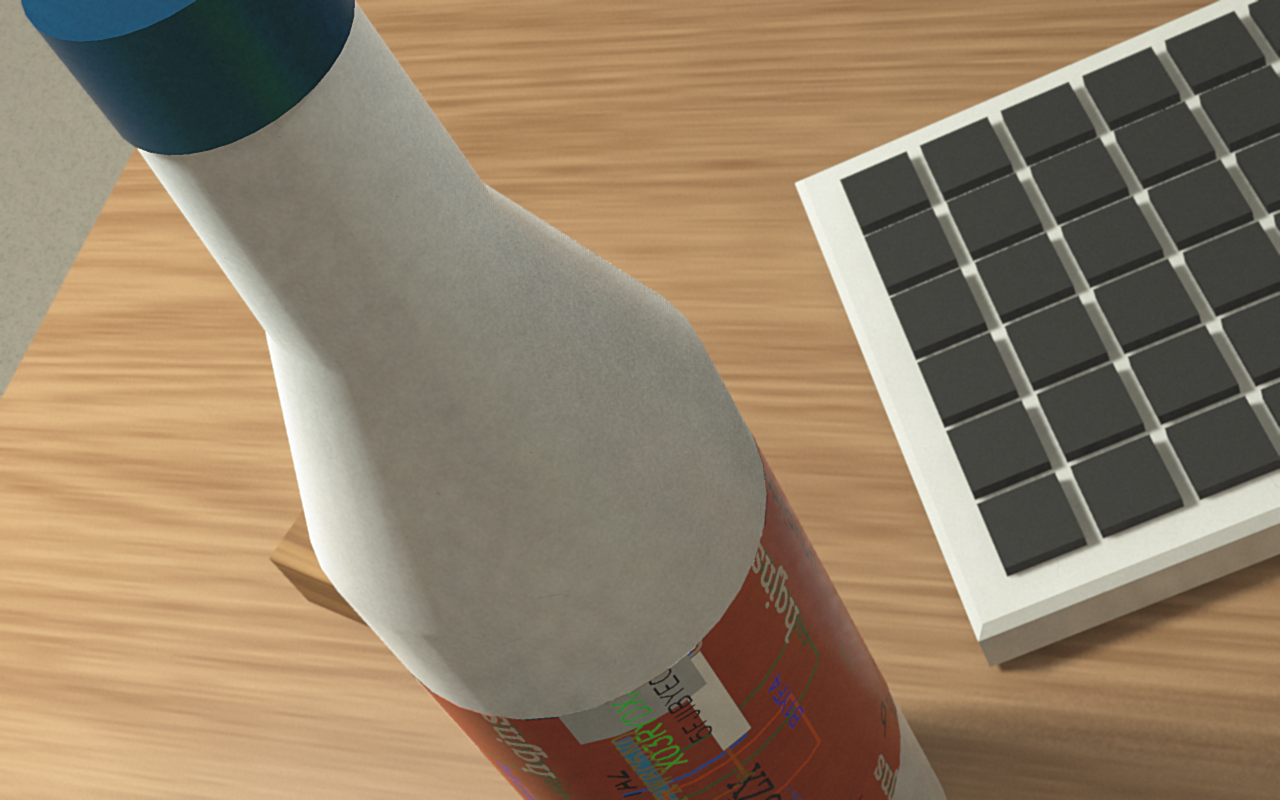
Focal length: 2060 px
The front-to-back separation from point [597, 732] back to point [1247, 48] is 15.4 cm.
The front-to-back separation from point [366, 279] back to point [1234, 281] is 17.1 cm.
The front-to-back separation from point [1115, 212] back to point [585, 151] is 9.3 cm.
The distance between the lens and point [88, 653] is 47.5 cm.
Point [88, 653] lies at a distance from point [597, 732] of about 22.8 cm.
